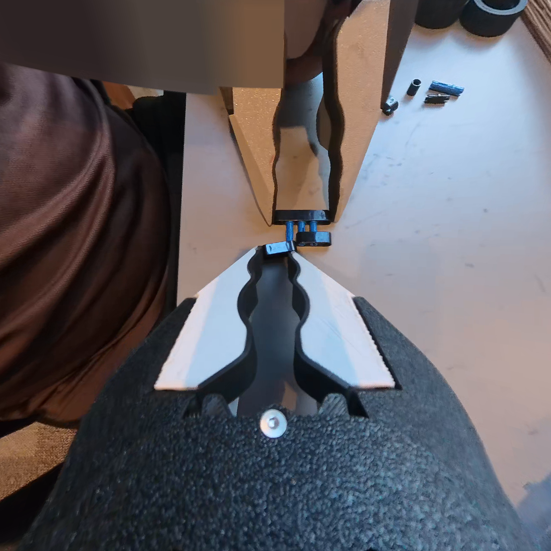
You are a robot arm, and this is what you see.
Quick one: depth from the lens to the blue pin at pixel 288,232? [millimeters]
155 mm.
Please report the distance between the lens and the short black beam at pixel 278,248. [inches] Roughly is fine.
6 in.
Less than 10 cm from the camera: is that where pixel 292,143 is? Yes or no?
No.
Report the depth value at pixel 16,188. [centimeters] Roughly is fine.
14 cm.
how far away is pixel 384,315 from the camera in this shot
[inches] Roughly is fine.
6 in.
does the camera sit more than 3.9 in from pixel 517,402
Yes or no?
Yes.
